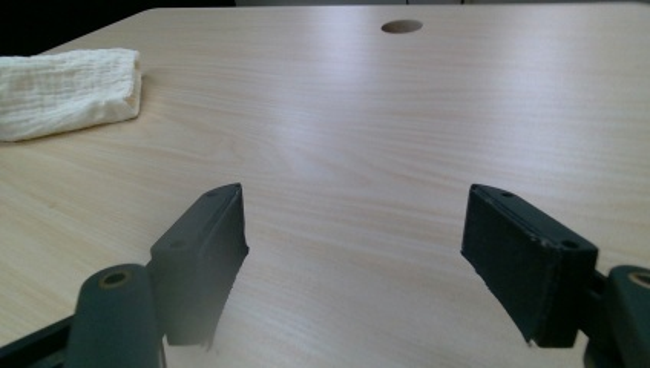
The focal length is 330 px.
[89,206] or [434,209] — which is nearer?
[434,209]

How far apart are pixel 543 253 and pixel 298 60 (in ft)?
1.119

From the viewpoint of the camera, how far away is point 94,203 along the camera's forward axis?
0.750ft

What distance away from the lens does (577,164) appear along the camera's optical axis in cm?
19.3

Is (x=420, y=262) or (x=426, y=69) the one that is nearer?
(x=420, y=262)

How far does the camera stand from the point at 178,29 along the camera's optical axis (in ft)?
1.713

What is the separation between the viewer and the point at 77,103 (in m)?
0.314

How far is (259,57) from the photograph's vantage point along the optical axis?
0.386 metres

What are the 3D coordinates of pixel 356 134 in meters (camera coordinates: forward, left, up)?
(0.246, -0.024, 0.037)

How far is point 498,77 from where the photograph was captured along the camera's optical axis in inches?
10.96

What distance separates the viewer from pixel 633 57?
273 millimetres

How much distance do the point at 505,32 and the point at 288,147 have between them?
26.9cm

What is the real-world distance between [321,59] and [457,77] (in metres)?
0.144

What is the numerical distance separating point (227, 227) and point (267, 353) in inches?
3.20

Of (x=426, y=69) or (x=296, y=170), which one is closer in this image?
(x=296, y=170)

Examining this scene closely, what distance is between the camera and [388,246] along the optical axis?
6.69 inches

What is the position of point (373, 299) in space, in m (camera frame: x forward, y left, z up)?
(0.150, -0.022, -0.052)
